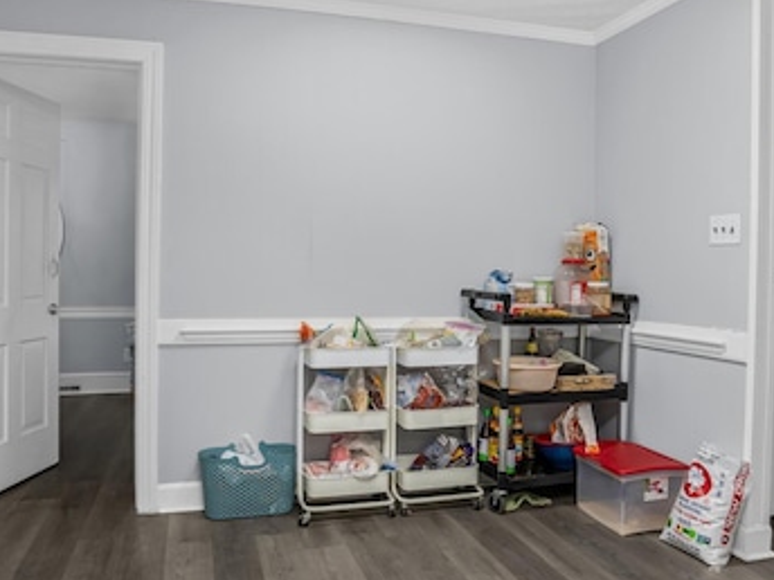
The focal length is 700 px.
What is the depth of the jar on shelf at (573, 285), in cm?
366.2
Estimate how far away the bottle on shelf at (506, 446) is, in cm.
340.4
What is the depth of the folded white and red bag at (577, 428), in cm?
352.5
